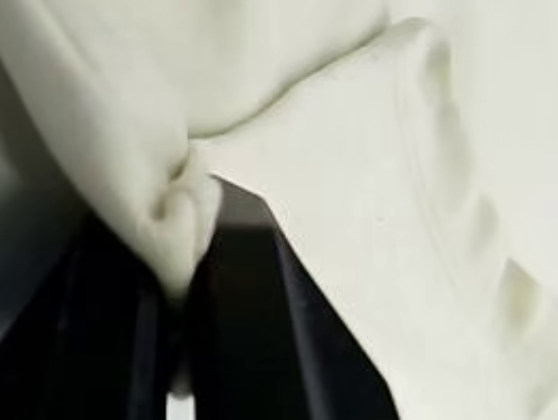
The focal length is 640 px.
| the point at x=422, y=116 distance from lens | 177 mm |
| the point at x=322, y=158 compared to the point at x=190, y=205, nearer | The point at x=190, y=205 |
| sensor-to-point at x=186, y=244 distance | 70 mm |
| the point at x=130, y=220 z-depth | 73 mm |
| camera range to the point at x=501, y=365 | 248 mm |
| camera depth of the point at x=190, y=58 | 97 mm |
